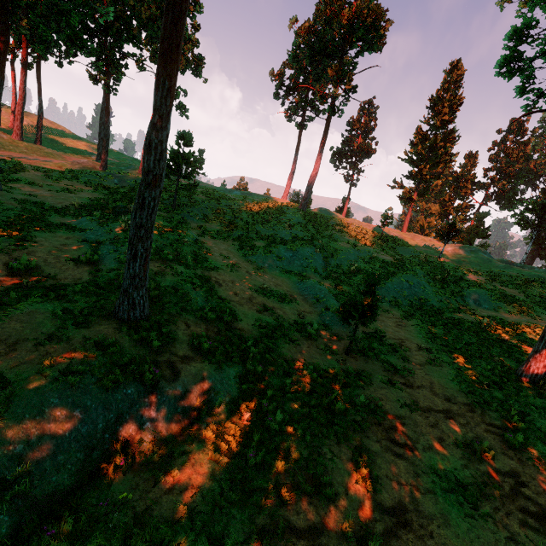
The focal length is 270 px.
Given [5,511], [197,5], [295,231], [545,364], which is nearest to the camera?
[5,511]

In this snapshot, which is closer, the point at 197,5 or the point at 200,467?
the point at 200,467

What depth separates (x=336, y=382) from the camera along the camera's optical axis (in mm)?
9086

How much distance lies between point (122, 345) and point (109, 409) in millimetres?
1637

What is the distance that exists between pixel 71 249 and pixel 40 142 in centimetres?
3737

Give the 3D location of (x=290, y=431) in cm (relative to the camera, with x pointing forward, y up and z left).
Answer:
(685, -397, -44)

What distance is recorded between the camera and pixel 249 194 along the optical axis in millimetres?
40344

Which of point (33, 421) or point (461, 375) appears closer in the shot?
point (33, 421)

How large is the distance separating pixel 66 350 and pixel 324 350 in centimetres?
860

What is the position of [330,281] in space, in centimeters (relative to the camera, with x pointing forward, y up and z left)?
(1884, -56, -397)

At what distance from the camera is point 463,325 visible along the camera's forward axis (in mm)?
15906

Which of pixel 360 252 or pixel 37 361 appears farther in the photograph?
pixel 360 252

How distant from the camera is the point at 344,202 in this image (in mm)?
58156

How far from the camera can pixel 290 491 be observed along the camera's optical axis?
5.45 m

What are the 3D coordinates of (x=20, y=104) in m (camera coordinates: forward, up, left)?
(33.97, 20.97, 31.37)

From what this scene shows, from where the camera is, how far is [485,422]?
9172mm

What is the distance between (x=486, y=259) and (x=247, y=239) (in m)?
32.0

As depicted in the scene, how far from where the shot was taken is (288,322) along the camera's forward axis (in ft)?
40.1

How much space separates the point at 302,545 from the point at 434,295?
1853 centimetres

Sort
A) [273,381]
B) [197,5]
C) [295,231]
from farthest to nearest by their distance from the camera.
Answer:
[197,5] > [295,231] > [273,381]

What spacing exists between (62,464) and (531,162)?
283 ft

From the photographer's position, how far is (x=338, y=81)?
2838 cm

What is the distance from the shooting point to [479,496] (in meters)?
6.48
